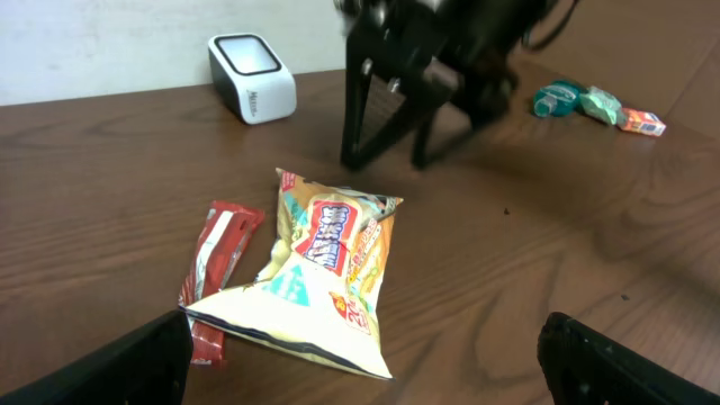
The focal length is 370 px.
the packet at pixel <304, 311> separation from fingertips (centimeters) = 14.5
